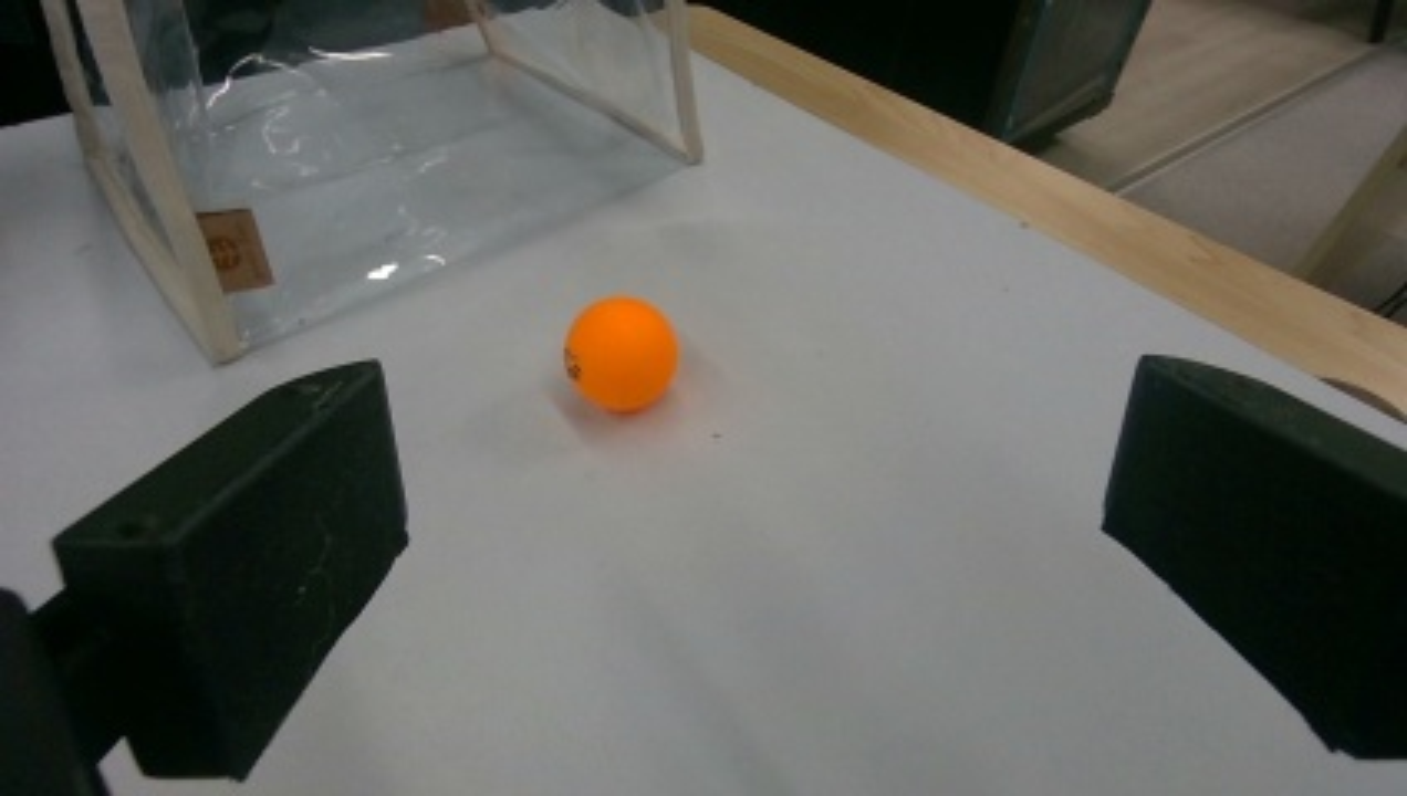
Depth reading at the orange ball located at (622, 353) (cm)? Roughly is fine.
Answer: 24 cm.
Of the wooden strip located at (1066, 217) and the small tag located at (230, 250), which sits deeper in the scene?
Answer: The wooden strip.
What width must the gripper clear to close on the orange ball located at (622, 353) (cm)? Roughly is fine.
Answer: 4 cm.
